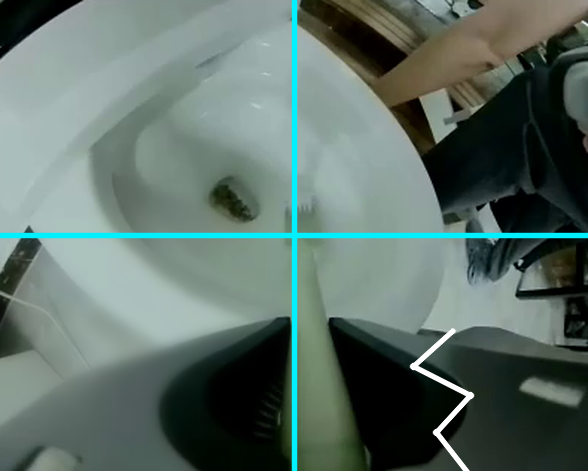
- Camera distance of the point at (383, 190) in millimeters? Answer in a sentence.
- The camera is separated from the point at (383, 190) by 284 mm.
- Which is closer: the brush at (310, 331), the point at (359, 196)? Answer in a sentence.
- In the comparison between the brush at (310, 331) and the point at (359, 196), the closer to the camera is the brush at (310, 331).
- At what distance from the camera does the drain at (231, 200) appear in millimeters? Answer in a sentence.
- Along the camera's viewing axis, the drain at (231, 200) is 434 mm out.
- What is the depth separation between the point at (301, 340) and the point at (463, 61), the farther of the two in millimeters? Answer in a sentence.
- The distance from the camera to the point at (463, 61) exceeds that to the point at (301, 340) by 116 mm.
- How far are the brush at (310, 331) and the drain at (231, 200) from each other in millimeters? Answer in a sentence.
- The straight-line distance between the brush at (310, 331) and the drain at (231, 200) is 375 mm.
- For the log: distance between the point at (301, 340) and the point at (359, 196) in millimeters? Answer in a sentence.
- The point at (359, 196) lies at a distance from the point at (301, 340) of about 263 mm.
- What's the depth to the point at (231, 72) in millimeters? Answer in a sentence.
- The point at (231, 72) is at a depth of 270 mm.
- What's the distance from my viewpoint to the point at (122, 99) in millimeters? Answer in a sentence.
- The point at (122, 99) has a depth from the camera of 154 mm.
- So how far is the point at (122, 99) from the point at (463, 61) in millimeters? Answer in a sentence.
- Taking depth into account, the point at (122, 99) and the point at (463, 61) are 420 mm apart.
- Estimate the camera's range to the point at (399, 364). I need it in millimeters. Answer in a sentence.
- The depth of the point at (399, 364) is 62 mm.
